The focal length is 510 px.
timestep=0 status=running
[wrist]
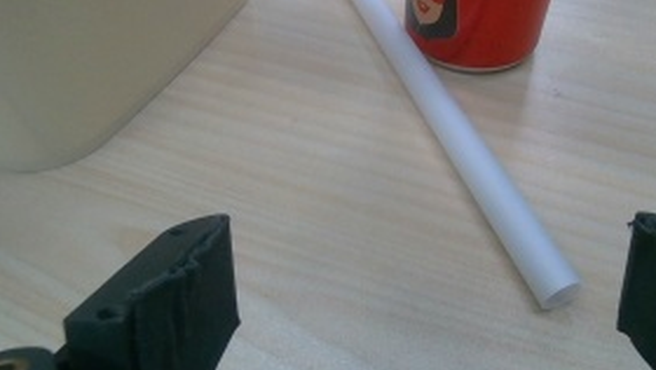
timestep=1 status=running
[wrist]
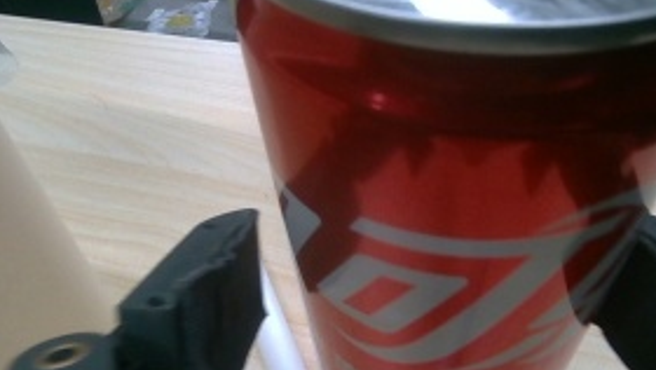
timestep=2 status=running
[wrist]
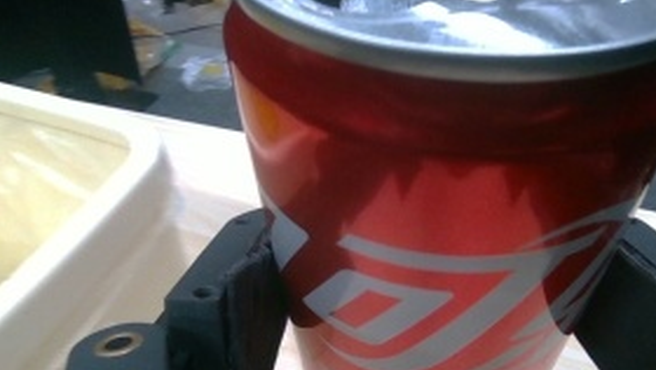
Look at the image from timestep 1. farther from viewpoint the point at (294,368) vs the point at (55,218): point at (294,368)
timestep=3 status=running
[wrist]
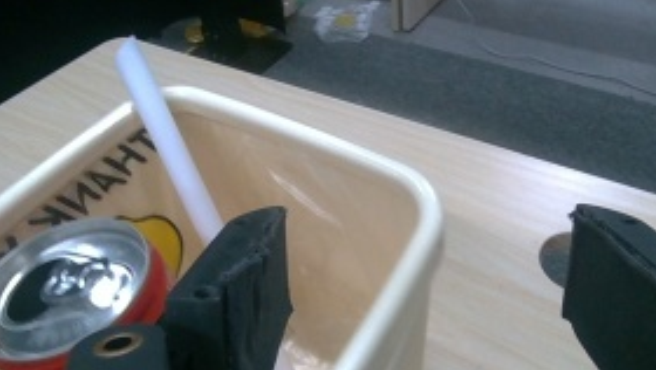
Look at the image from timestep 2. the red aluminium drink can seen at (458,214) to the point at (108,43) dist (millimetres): 1633
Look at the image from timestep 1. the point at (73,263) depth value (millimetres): 152
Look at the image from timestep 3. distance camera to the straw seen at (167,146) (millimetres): 209
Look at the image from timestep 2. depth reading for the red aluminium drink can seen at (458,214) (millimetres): 54
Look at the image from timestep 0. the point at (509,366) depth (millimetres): 129
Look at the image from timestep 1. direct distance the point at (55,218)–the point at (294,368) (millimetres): 87
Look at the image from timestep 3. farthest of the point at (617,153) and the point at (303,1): point at (303,1)
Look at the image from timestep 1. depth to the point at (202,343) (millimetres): 72
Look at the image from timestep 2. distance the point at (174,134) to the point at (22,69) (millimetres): 1423
